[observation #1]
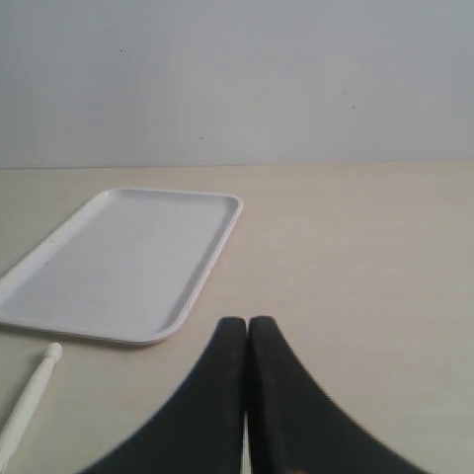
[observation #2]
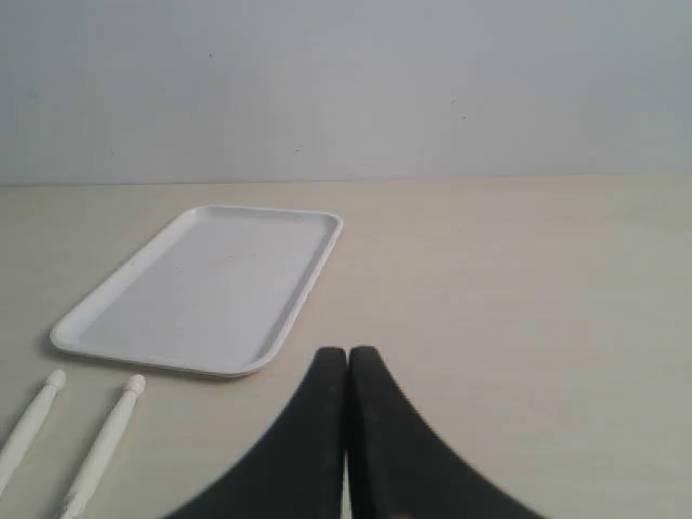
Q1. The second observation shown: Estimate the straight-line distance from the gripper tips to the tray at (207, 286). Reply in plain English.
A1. Straight-line range from the fingertips to the tray at (207, 286): 39.6 centimetres.

